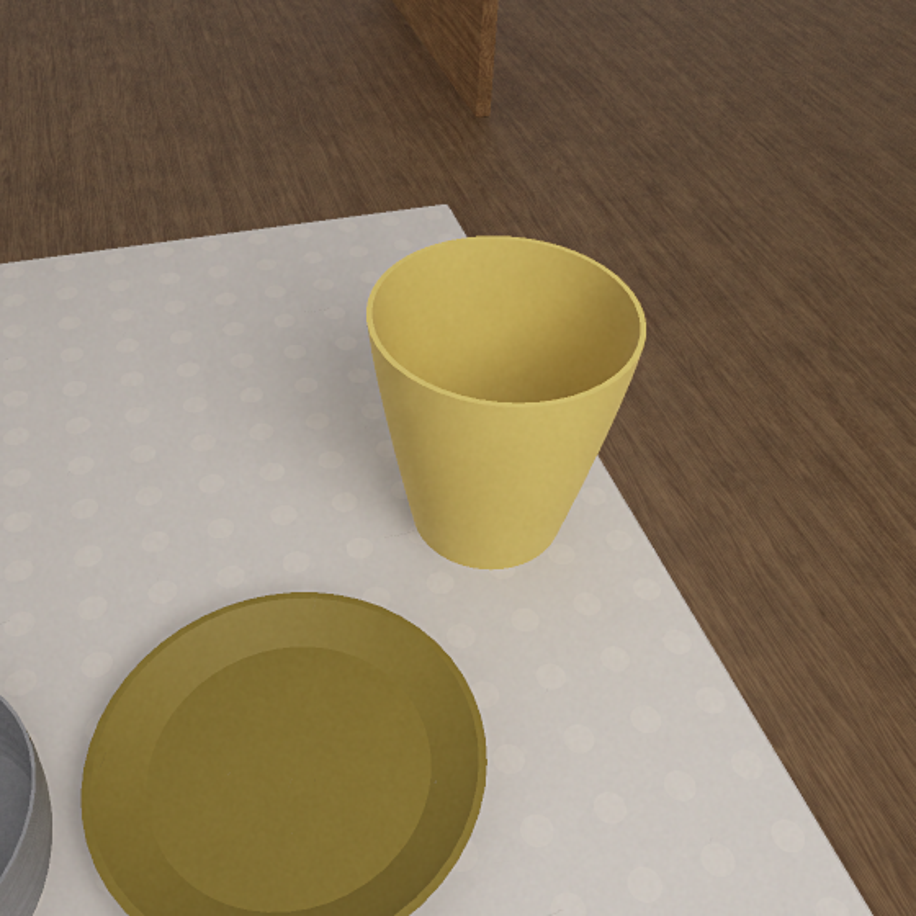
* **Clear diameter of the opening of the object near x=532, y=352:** 9.4 cm
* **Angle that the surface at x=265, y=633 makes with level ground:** 29 deg
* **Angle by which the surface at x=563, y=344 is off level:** 81 deg
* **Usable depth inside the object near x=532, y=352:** 10.0 cm
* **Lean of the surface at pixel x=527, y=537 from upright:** 11 deg
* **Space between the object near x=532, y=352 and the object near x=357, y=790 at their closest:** 3.8 cm
